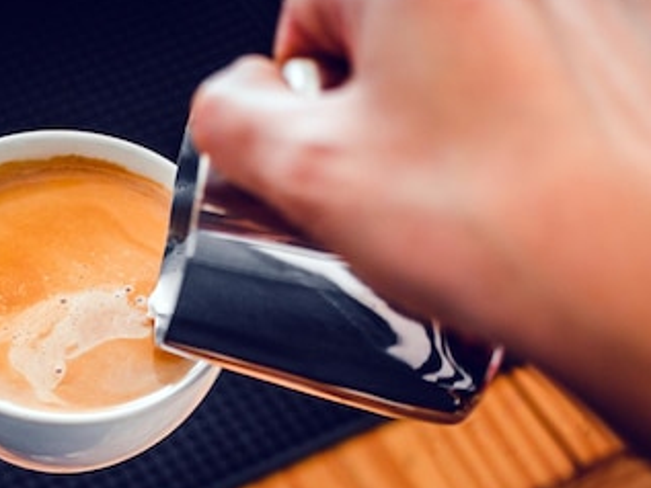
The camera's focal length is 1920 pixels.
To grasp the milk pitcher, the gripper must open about 3.0 inches.
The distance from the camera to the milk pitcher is 19.1 inches.
